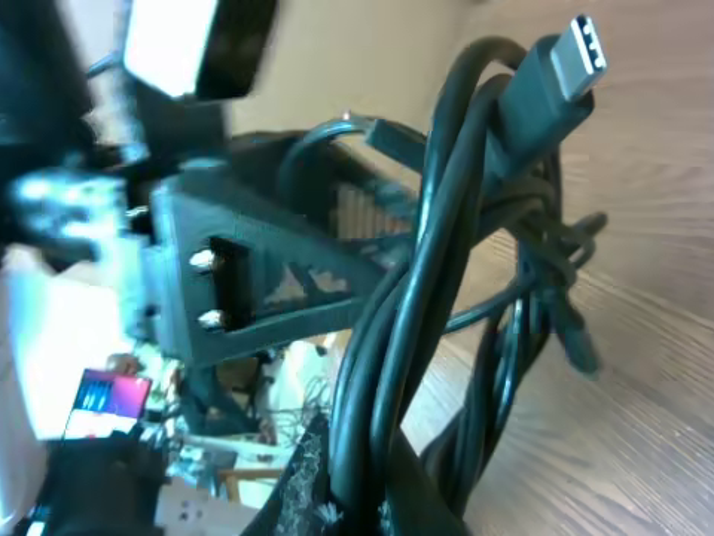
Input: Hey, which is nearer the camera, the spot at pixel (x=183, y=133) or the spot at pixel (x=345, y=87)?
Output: the spot at pixel (x=183, y=133)
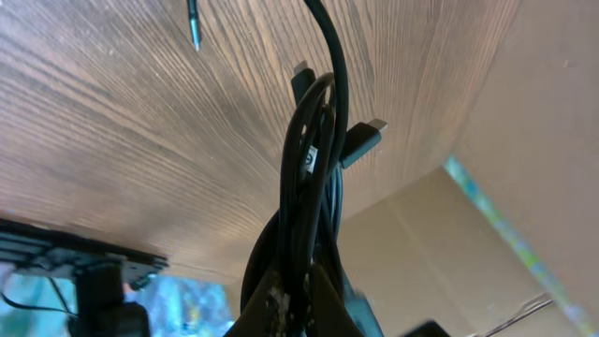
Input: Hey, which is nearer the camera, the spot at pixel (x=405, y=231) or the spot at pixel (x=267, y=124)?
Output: the spot at pixel (x=267, y=124)
